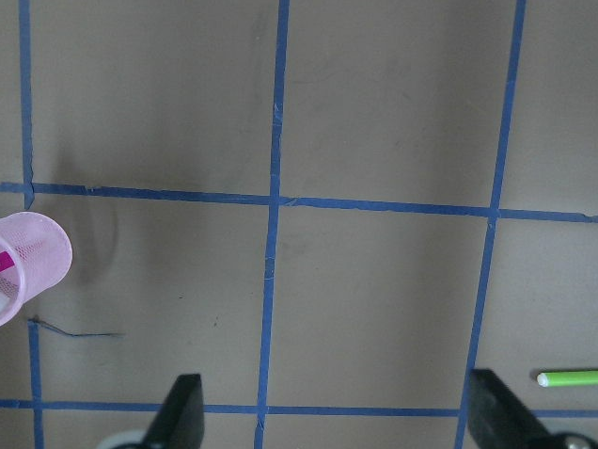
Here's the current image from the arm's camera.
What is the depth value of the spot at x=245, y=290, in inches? 18.7 inches.
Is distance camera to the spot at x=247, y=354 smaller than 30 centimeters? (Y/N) N.
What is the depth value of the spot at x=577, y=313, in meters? 0.504 meters.
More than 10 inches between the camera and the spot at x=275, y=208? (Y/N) Y.
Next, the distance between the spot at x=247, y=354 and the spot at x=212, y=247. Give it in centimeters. 12.8 centimeters.
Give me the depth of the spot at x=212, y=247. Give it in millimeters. 463 millimeters.
